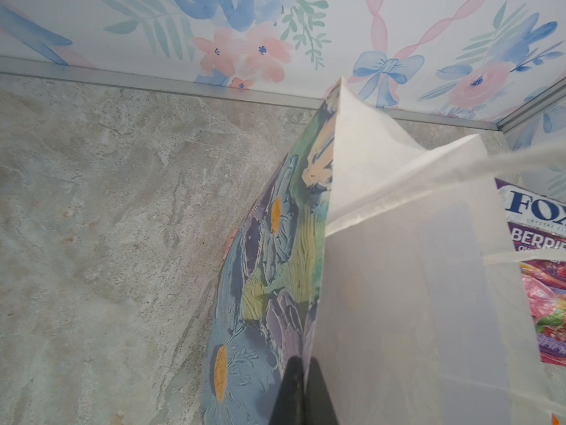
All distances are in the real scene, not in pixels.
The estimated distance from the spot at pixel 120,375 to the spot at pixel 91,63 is 0.379 metres.
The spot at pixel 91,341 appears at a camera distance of 0.278 metres.
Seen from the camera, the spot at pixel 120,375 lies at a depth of 0.274 metres.
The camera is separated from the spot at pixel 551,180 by 0.621 metres.
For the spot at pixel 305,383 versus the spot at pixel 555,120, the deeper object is the spot at pixel 555,120.
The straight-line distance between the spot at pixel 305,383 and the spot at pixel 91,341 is 0.296 metres.
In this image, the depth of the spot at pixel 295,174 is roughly 0.110 metres.
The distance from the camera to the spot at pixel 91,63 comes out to 0.388 metres.
